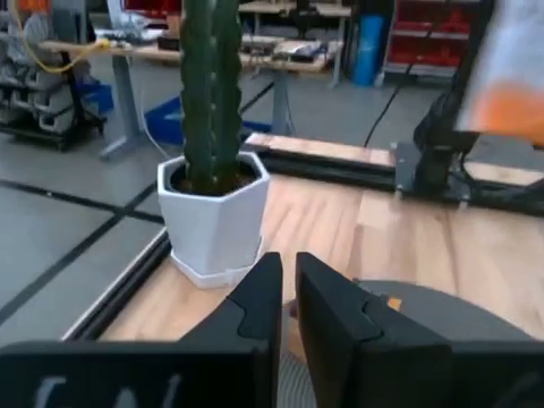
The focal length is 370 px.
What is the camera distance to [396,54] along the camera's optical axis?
4159mm

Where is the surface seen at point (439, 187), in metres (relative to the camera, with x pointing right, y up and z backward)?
(0.291, 0.028, -0.652)

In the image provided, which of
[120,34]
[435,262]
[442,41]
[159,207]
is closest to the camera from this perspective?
[435,262]

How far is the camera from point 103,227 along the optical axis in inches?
76.97

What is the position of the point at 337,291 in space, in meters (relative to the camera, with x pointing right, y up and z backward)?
(0.014, -0.019, -0.078)

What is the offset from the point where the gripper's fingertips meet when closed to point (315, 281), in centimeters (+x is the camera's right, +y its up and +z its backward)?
(0.5, 0.2, 2.6)

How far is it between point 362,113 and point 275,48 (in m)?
1.660

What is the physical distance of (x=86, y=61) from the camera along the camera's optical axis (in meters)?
2.840

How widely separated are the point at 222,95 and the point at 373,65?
4.221 m

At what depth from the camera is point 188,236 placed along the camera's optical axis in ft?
1.424

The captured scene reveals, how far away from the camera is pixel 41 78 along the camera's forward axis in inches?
97.00

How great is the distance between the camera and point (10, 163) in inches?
100.52

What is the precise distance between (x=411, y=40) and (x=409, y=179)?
401.2 cm

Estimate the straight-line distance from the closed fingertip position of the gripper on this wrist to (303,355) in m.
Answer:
0.303

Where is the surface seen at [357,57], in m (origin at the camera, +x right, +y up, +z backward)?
(0.960, 1.653, -4.181)

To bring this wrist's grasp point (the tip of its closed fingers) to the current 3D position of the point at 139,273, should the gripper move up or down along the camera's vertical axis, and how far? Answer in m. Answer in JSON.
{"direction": "down", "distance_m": 0.071}

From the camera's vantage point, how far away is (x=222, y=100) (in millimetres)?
372

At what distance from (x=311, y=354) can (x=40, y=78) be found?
3008 mm

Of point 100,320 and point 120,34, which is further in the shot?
point 120,34

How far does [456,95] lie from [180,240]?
446mm

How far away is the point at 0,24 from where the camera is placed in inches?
91.62

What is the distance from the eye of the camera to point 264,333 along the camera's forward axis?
0.061 metres

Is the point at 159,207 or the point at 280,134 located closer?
the point at 159,207

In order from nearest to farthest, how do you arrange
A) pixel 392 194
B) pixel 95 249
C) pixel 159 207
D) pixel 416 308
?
1. pixel 416 308
2. pixel 392 194
3. pixel 95 249
4. pixel 159 207

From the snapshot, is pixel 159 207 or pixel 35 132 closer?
pixel 159 207

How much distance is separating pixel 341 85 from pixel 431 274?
4106 millimetres

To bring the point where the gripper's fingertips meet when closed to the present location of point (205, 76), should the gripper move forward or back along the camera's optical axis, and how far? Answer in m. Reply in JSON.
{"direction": "forward", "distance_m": 0.244}
